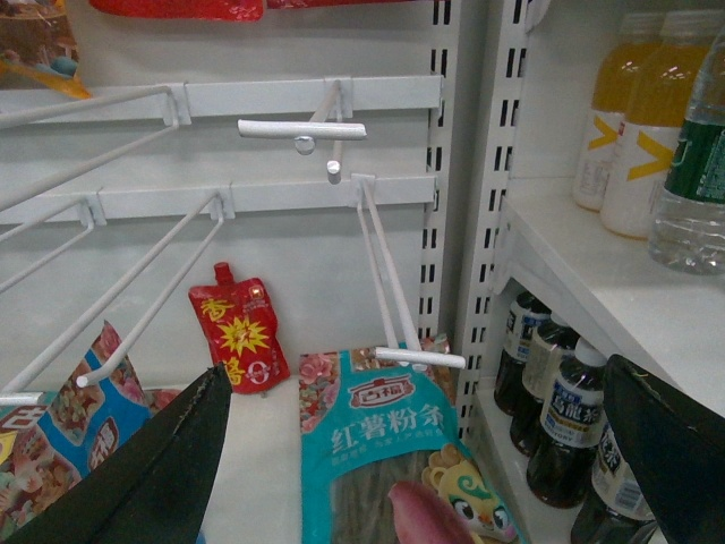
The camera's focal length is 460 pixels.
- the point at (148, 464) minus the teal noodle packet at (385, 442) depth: -398 mm.
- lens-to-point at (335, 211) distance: 521 mm.
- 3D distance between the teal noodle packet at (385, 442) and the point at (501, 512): 125 mm.
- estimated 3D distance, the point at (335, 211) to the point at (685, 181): 331 mm.
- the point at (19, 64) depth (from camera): 362 mm.
